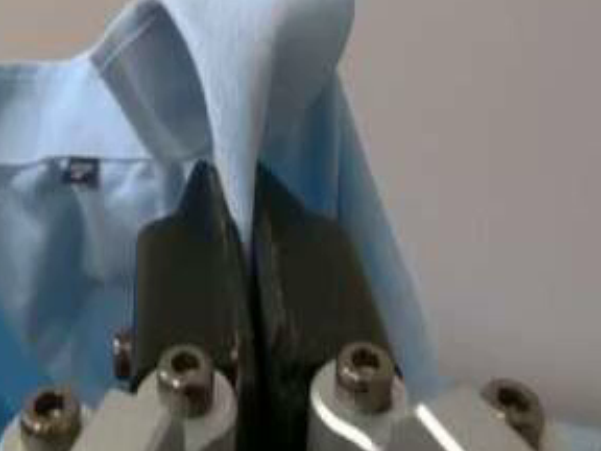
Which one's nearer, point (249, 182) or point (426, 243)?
point (249, 182)
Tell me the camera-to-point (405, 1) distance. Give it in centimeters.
64.7
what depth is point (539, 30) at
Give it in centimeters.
62.2
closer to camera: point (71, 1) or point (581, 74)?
point (581, 74)
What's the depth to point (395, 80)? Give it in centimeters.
67.5
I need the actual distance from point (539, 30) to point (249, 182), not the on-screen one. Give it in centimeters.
55.0
